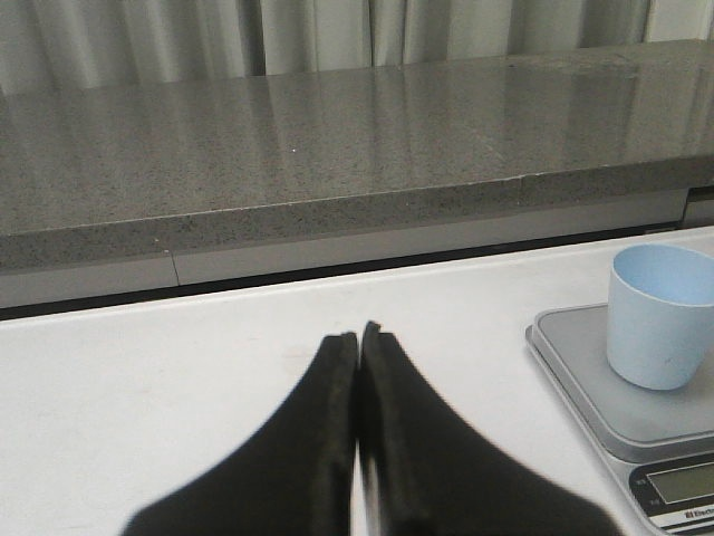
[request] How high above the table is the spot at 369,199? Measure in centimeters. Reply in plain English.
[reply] The spot at 369,199 is 9.0 cm above the table.
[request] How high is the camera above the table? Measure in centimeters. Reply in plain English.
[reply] The camera is 32.6 cm above the table.
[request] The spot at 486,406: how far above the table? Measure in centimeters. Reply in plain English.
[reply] Relative to the table, the height of the spot at 486,406 is 0.0 cm.
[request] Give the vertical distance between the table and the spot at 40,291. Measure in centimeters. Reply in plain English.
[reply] Measured up from the table, the spot at 40,291 is at 2.5 cm.
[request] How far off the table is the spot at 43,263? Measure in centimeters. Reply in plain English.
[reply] The spot at 43,263 is 5.8 cm above the table.
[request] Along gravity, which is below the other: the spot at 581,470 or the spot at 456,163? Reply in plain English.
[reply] Of the spot at 581,470 and the spot at 456,163, the spot at 581,470 is lower.
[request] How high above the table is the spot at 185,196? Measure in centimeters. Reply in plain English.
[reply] Relative to the table, the height of the spot at 185,196 is 9.4 cm.
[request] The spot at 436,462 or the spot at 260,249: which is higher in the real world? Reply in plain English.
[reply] Of the spot at 436,462 and the spot at 260,249, the spot at 436,462 is higher.
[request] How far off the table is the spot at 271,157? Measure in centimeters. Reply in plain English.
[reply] Measured up from the table, the spot at 271,157 is at 9.5 cm.
